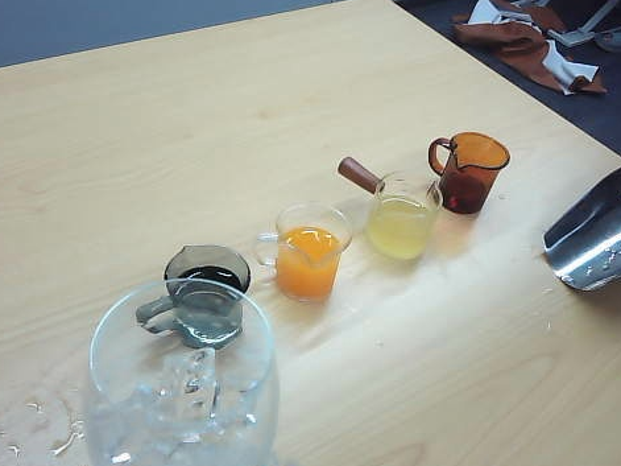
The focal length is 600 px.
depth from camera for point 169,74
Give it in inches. 27.7 in
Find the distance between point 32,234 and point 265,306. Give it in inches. 8.0 in
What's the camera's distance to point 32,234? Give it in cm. 50.7 cm
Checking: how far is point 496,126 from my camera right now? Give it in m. 0.723 m
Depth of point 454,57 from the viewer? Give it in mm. 831 mm
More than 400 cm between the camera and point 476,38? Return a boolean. False
